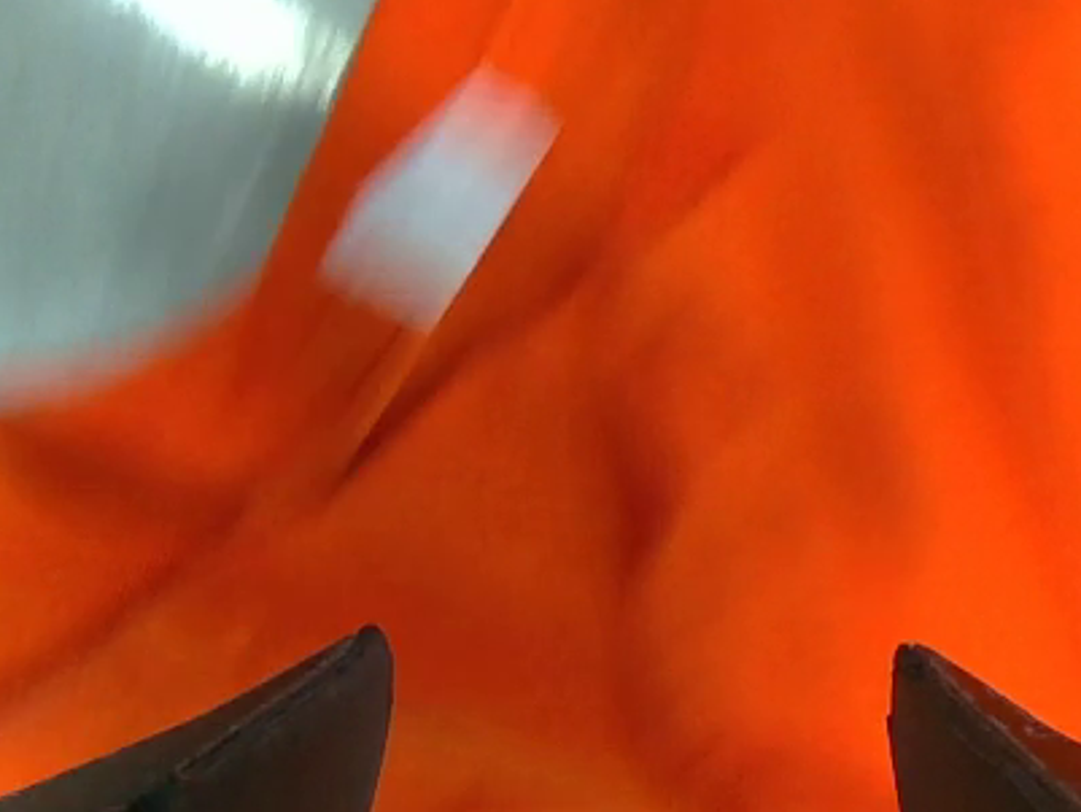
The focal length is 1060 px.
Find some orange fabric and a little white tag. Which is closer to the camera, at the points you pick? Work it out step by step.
Orange fabric: pixel (966, 287), depth ≈ 22.8 cm
Little white tag: pixel (427, 214), depth ≈ 18.8 cm
Depths: 18.8 < 22.8
Closer: little white tag
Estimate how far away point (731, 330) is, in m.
0.212
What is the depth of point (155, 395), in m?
0.182
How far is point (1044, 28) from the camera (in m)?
0.213
